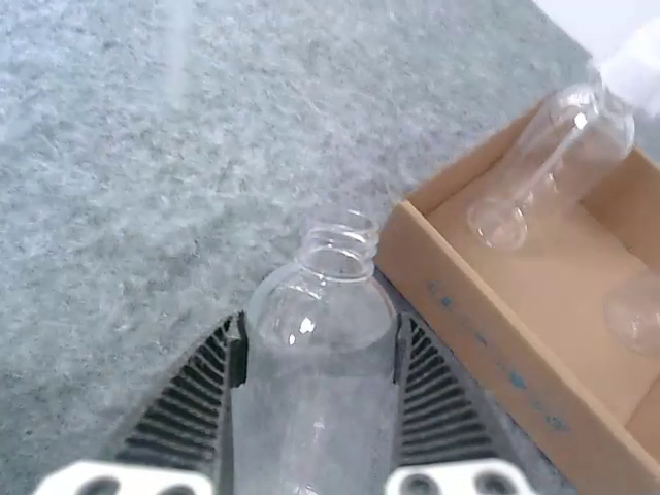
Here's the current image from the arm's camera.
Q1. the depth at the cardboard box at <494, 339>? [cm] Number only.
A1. 20.7

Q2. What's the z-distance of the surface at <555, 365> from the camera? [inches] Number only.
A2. 7.4

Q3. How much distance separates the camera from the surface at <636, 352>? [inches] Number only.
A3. 10.1

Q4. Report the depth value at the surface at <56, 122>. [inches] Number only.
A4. 10.1

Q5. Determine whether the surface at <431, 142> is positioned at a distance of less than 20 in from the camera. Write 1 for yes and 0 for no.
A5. 1

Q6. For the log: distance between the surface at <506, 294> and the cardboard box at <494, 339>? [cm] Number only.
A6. 6.2

